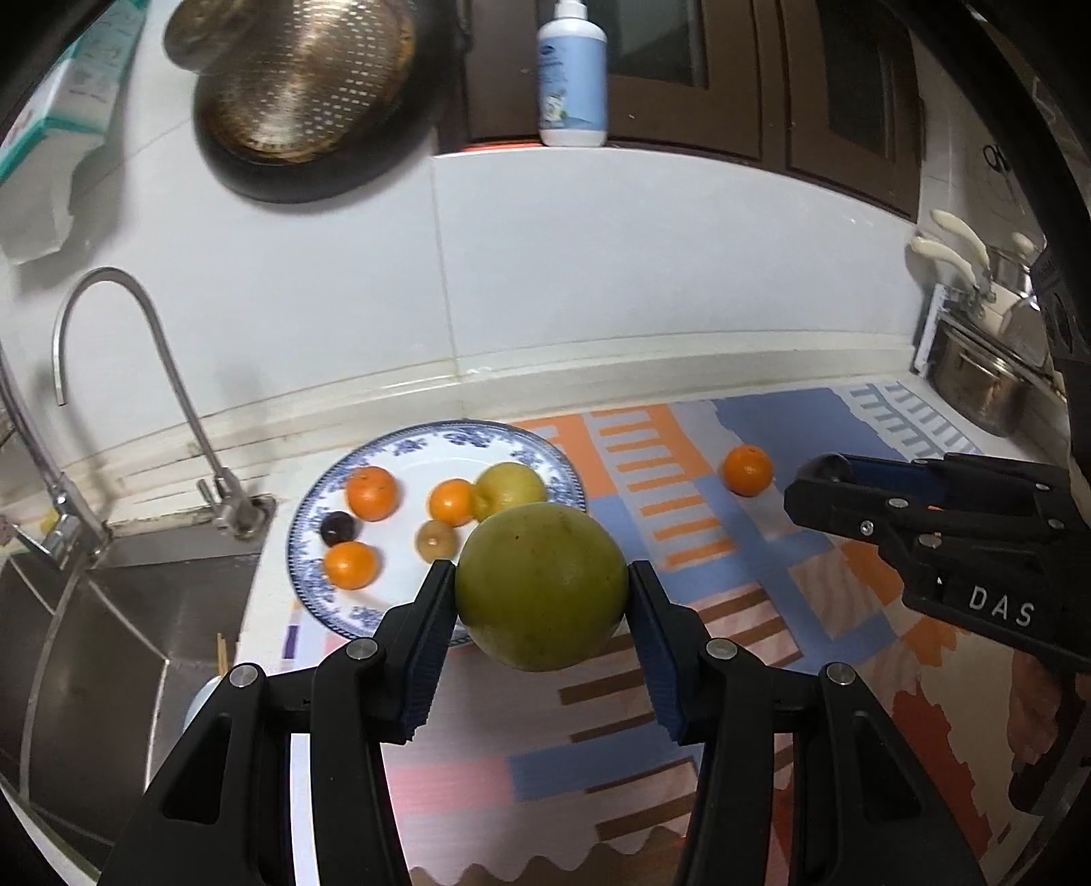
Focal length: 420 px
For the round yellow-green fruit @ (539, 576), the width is 4.6 centimeters.
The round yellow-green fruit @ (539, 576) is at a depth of 9.9 centimeters.
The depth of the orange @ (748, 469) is 28.3 centimeters.
